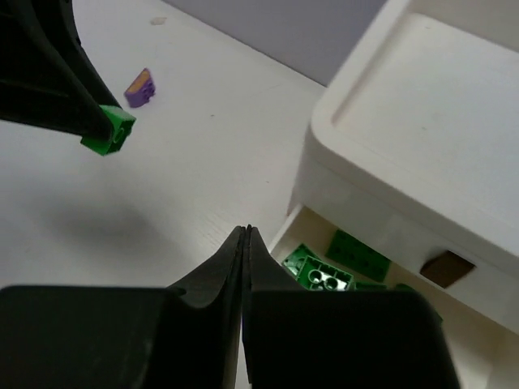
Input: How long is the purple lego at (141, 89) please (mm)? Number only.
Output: 56
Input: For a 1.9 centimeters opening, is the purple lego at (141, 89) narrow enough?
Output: no
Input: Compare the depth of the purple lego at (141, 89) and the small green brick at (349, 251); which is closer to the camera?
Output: small green brick
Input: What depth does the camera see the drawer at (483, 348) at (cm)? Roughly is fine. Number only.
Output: 31
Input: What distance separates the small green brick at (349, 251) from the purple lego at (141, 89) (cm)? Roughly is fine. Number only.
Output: 41
